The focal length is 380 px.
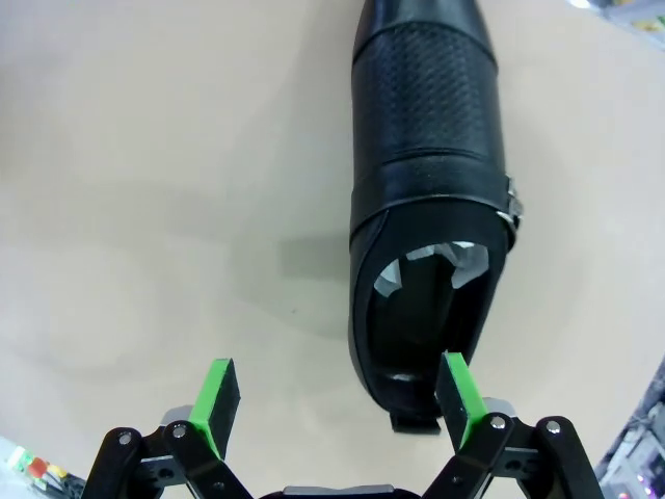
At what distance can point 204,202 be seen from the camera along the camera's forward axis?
9.45 inches

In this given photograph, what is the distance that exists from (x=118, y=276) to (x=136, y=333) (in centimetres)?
5.1

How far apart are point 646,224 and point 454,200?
0.726 ft

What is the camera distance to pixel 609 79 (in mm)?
195

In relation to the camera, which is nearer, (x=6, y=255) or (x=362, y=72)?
(x=362, y=72)

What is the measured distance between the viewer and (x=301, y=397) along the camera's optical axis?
0.290m

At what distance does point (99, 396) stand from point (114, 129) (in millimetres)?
256

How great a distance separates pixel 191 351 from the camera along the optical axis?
0.922 ft

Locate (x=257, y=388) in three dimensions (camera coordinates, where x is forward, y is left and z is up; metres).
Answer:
(0.290, 0.060, -0.106)

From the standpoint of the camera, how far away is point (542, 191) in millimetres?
227

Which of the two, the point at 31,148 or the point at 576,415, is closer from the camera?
the point at 31,148

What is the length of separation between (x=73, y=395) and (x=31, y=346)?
2.69 inches

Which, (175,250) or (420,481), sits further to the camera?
(420,481)

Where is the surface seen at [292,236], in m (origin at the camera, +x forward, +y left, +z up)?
(0.245, 0.025, 0.013)

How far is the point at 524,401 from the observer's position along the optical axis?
11.26 inches

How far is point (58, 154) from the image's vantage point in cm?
23.1

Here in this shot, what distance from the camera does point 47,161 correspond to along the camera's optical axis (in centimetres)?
23.3

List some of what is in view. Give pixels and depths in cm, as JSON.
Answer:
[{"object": "shoe", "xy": [427, 208], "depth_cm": 14.5}]
